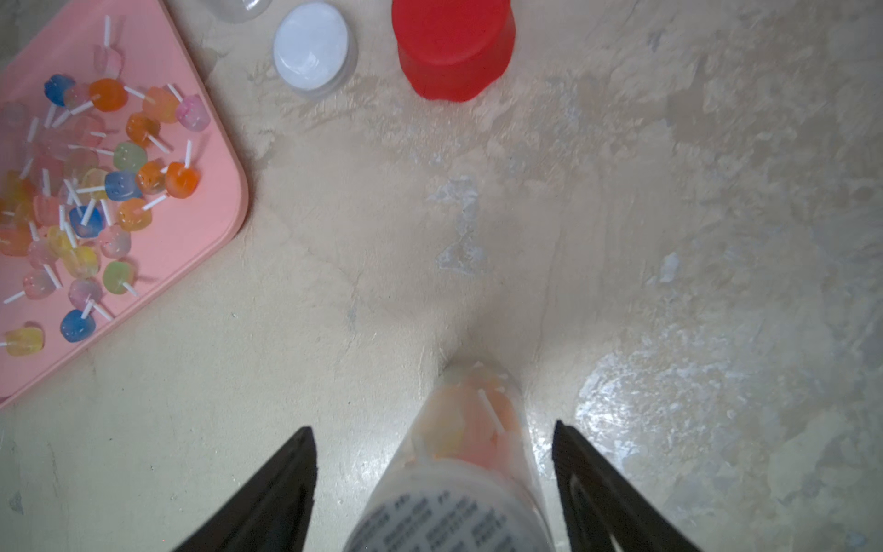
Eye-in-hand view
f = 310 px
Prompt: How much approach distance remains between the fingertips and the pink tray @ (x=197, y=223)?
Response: About 6.0 in along the axis.

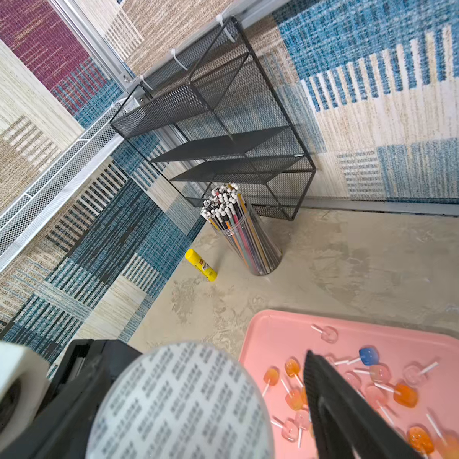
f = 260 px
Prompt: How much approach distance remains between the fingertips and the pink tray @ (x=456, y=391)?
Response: About 4.8 in along the axis.

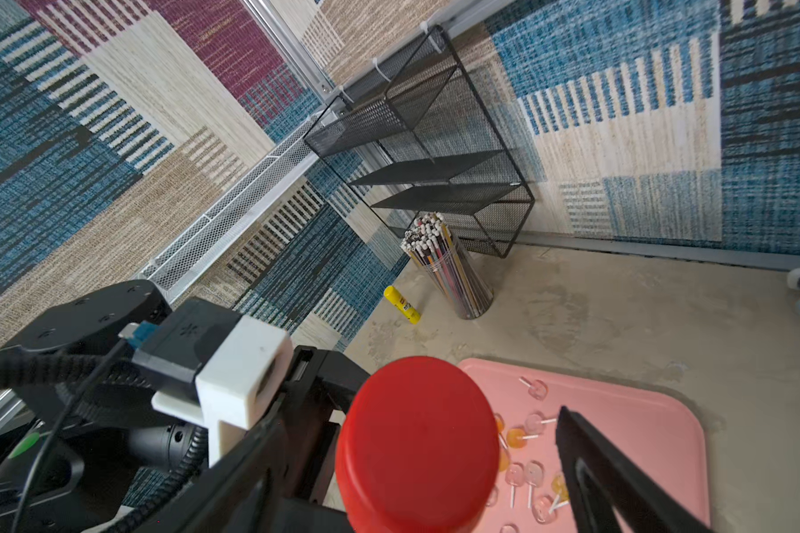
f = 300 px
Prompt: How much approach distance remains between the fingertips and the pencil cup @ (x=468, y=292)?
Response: About 15.2 in along the axis.

